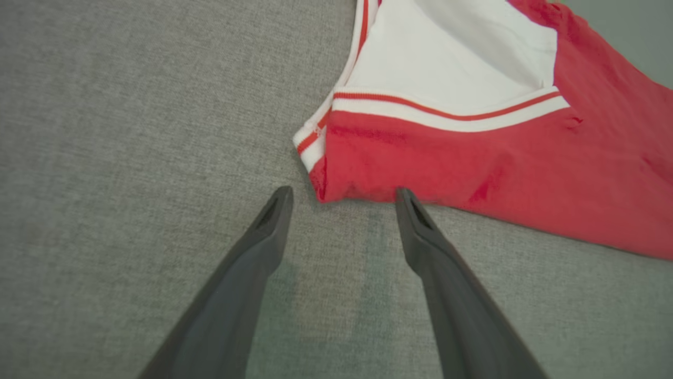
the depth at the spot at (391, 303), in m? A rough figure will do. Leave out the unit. 0.12
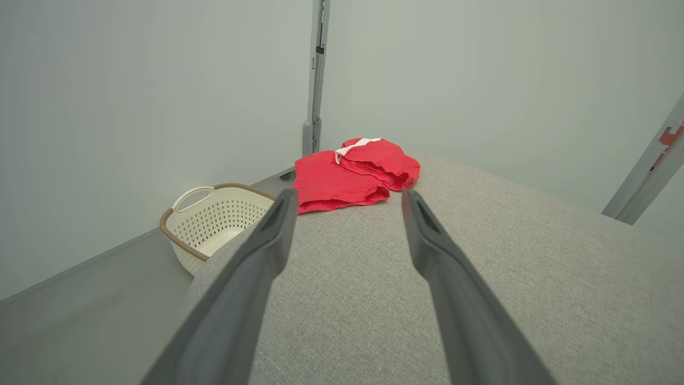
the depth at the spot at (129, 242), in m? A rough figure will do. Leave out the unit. 0.59
